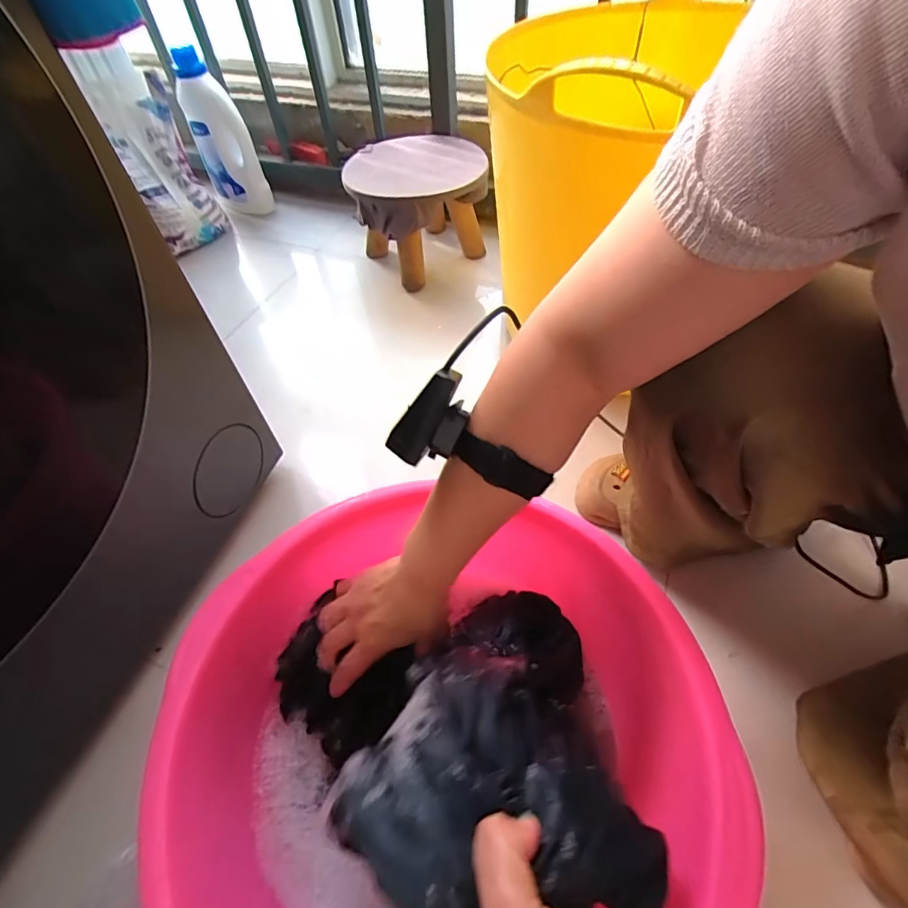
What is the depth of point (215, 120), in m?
0.975
